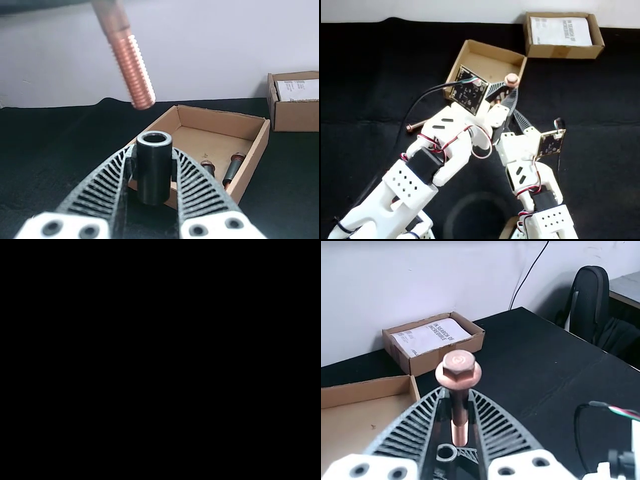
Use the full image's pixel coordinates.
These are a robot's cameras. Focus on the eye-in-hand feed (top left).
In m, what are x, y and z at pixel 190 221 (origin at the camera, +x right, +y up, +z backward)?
(0.011, -0.036, -0.078)

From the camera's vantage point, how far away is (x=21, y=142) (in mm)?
481

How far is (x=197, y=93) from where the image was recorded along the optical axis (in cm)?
48.5

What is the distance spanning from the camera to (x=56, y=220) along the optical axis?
0.246 feet

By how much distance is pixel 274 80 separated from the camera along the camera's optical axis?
1.365 ft

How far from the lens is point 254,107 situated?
0.42m

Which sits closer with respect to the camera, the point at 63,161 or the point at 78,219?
the point at 78,219

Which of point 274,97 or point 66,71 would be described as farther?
point 66,71

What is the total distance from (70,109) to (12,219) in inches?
13.34

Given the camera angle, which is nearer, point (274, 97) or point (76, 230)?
point (76, 230)

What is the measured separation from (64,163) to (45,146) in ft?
0.31

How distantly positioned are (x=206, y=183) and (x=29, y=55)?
1.955ft

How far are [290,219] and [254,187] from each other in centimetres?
4.9

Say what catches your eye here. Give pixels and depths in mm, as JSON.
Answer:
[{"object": "black cylindrical sleeve", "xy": [154, 174], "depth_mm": 122}]

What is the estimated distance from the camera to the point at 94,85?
55.4 centimetres

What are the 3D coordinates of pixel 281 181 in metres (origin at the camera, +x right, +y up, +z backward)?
(0.145, -0.077, -0.265)

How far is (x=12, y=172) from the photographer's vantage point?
0.39 m

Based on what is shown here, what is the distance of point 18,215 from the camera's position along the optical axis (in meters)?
0.30
